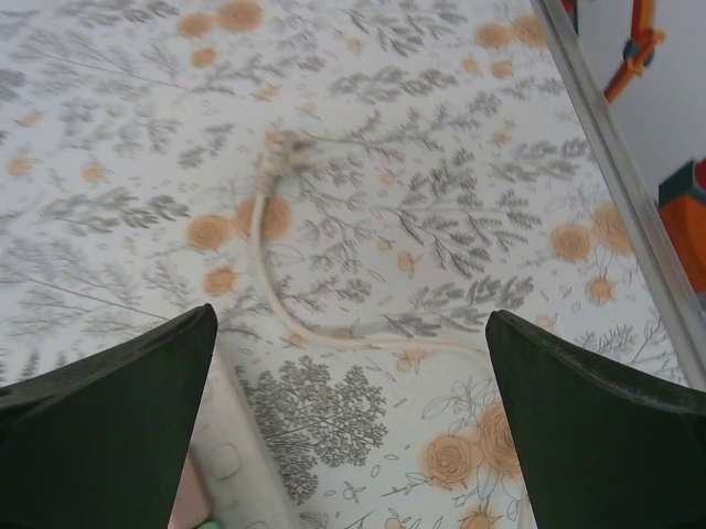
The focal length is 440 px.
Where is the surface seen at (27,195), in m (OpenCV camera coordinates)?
(-0.244, -0.050, 0.319)

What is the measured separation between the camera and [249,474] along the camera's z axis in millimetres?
228

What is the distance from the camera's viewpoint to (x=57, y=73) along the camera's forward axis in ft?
1.178

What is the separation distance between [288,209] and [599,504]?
267 mm

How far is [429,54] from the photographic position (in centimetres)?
37.0

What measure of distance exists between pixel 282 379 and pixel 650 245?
287 mm

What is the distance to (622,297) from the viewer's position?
29.6 cm

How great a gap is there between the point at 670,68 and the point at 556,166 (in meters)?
0.118

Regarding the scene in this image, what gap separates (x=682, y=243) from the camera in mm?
339

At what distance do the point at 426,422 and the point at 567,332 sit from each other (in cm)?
11.3

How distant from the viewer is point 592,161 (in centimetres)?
33.5

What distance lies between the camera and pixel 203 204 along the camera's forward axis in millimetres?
318

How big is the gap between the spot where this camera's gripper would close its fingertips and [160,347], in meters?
0.063

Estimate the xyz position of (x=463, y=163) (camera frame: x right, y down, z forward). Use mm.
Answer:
(83, -76, 332)

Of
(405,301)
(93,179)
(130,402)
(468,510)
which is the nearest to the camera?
(130,402)

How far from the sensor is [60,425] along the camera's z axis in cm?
7.2

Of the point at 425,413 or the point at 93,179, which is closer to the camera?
the point at 425,413

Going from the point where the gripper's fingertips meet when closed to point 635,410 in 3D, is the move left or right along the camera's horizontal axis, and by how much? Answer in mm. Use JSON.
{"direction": "right", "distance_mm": 48}

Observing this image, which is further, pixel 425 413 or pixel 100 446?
pixel 425 413

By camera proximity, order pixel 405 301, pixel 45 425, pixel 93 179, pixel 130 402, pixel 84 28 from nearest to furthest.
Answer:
pixel 45 425 → pixel 130 402 → pixel 405 301 → pixel 93 179 → pixel 84 28

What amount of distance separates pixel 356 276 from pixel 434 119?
14.6cm

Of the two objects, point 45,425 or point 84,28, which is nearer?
point 45,425

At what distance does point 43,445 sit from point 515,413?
10.9cm

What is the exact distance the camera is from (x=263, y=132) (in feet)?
1.115

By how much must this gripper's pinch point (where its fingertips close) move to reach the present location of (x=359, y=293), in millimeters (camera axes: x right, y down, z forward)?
(4, 2, 146)

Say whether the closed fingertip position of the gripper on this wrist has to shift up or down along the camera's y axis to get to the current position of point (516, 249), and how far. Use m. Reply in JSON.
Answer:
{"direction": "up", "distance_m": 0.028}

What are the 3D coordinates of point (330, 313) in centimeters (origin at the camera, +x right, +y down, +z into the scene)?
(-1.7, 3.4, 29.0)
